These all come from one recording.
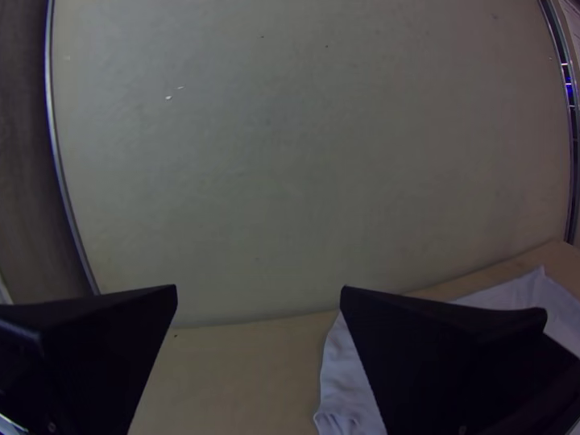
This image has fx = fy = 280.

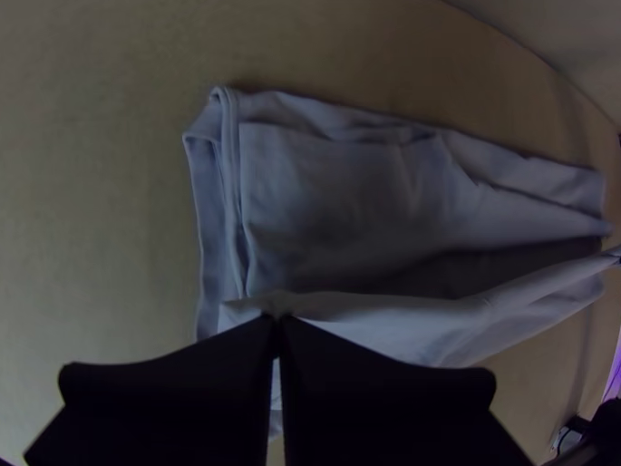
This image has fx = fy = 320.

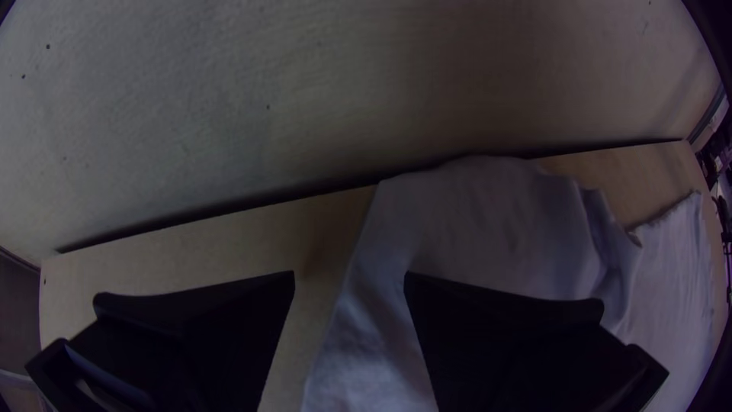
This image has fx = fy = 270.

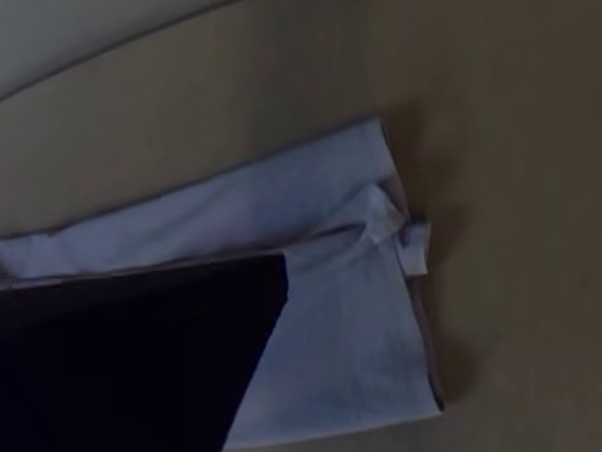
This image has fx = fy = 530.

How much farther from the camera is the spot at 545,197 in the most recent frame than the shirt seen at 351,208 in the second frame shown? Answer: 10.0 cm
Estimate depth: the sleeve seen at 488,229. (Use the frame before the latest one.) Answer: approx. 11.8 cm
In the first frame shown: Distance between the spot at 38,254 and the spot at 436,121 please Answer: approx. 86.5 cm
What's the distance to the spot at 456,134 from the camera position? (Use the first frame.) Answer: approx. 50.6 cm
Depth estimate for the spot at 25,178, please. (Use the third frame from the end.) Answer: approx. 15.8 cm
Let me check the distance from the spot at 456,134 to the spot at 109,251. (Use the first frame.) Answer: approx. 78.7 cm
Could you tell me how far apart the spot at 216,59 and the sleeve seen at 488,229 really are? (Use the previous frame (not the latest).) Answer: approx. 14.3 cm
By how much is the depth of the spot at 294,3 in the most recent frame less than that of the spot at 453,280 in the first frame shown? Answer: 11.5 cm
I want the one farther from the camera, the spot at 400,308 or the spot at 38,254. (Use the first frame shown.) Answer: the spot at 38,254
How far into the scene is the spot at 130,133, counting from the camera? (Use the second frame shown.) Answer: approx. 18.4 cm
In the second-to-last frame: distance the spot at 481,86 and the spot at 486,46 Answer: approx. 2.5 cm
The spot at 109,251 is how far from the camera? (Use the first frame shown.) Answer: approx. 50.0 cm
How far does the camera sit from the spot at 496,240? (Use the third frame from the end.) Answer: approx. 26.3 cm
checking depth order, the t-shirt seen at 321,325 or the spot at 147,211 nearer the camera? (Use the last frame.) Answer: the t-shirt seen at 321,325
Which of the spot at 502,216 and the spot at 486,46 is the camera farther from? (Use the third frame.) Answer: the spot at 502,216
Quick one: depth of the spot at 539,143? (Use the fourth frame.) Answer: approx. 32.3 cm
